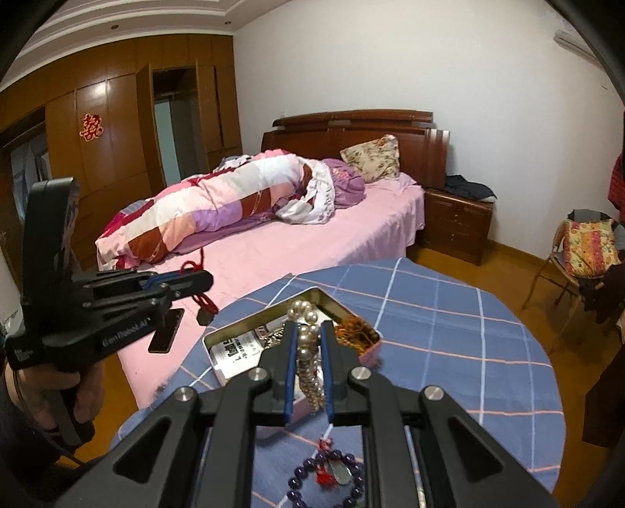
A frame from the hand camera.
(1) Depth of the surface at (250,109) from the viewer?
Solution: Close to 2577 millimetres.
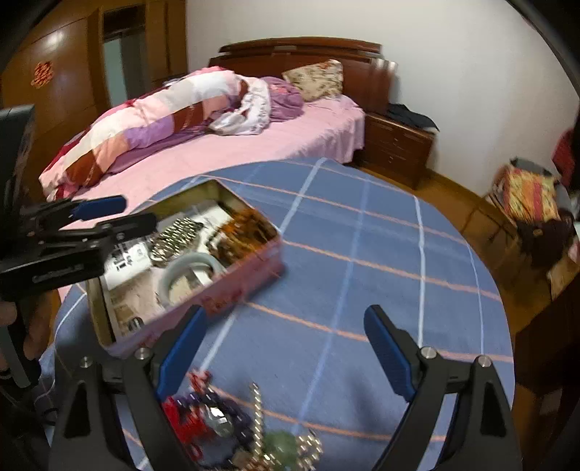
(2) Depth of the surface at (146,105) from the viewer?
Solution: Close to 678 millimetres.
